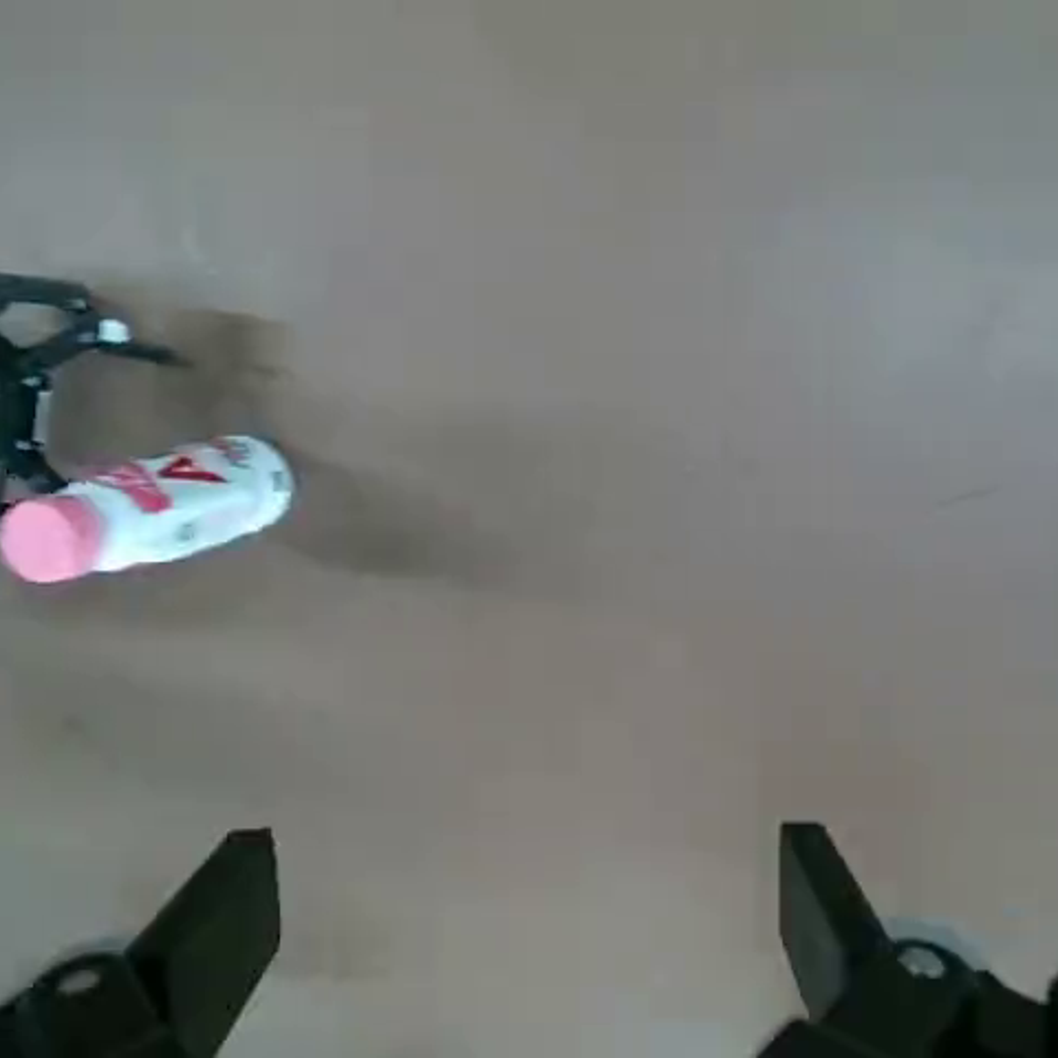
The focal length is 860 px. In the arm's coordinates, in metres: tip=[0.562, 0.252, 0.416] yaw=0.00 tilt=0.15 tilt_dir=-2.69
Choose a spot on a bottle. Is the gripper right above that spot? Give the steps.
Bottle: pixel (166, 508)
Spot straight below the gripper: (654, 504)
Offset right in the image ≈ -0.239 m
Offset up in the image ≈ 0.018 m
Image right, in the arm's axes = (cos(yaw), sin(yaw)) = (cos(0.00), sin(0.00)) = (1.000, 0.000)
Image up, in the arm's axes = (-sin(yaw), cos(yaw)) = (0.000, 1.000)
Move = offset right × image right + offset up × image up = -0.239 × (1.000, 0.000) + 0.018 × (0.000, 1.000) = (-0.239, 0.018) m
Target = tip + move = (0.562, 0.252) + (-0.239, 0.018) = (0.323, 0.270) m
Distance to move = √((-0.239)² + 0.018²) = 0.240 m
Lined up (within 0.02 m)? 0.240 ≥ 0.02, so no
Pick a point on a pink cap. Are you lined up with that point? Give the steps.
Pink cap: pixel (47, 538)
Spot straight below the gripper: (654, 504)
Offset right in the image ≈ -0.258 m
Offset up in the image ≈ 0.013 m, after correcting for the viewing angle (in raw pixels, the point is below the landing spot)
Image right, in the arm's axes = (cos(yaw), sin(yaw)) = (cos(0.00), sin(0.00)) = (1.000, 0.000)
Image up, in the arm's axes = (-sin(yaw), cos(yaw)) = (0.000, 1.000)
Move = offset right × image right + offset up × image up = -0.258 × (1.000, 0.000) + 0.013 × (0.000, 1.000) = (-0.258, 0.013) m
Target = tip + move = (0.562, 0.252) + (-0.258, 0.013) = (0.304, 0.265) m
Distance to move = √((-0.258)² + 0.013²) = 0.258 m
Lined up (within 0.02 m)? 0.258 ≥ 0.02, so no
